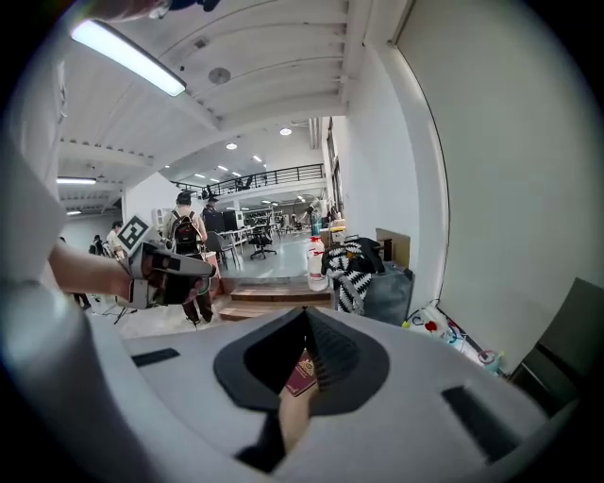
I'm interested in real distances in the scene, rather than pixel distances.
straight-line distance the spot at pixel [378, 162] to the spot at pixel [398, 318] - 132.7 cm
the spot at pixel [398, 318]-the spot at pixel [328, 166] closer to camera - the spot at pixel [398, 318]
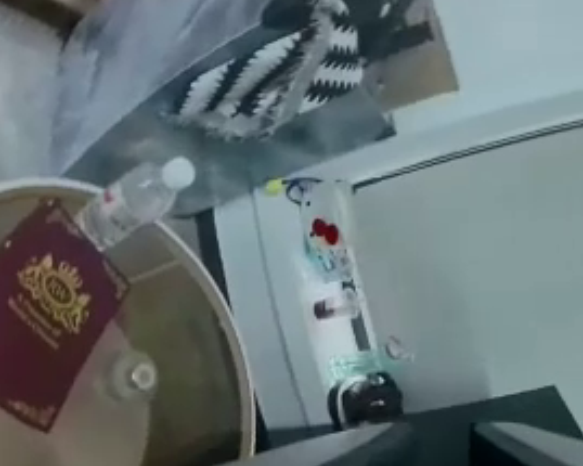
straight-line distance the spot at pixel [373, 57] to the spot at pixel [217, 326] - 71.1 cm
the spot at pixel [339, 341]-the spot at pixel [217, 326] closer to camera - the spot at pixel [217, 326]
